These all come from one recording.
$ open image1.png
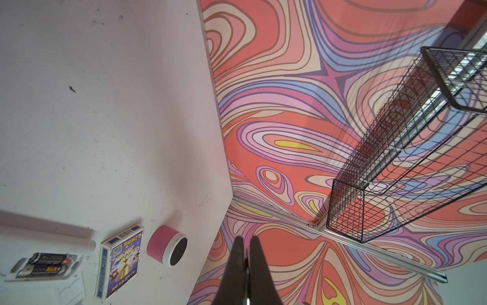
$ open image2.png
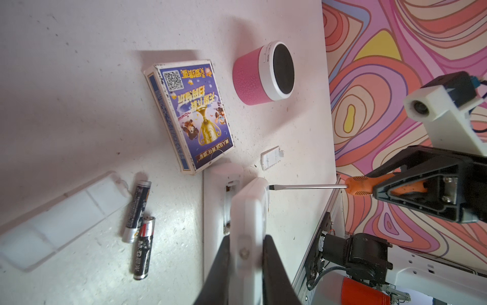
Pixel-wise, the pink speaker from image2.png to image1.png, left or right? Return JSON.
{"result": "left"}
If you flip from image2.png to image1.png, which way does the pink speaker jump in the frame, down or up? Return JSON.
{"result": "down"}
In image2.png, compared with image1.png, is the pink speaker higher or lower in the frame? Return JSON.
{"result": "higher"}
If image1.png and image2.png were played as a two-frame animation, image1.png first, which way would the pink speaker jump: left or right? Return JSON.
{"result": "right"}
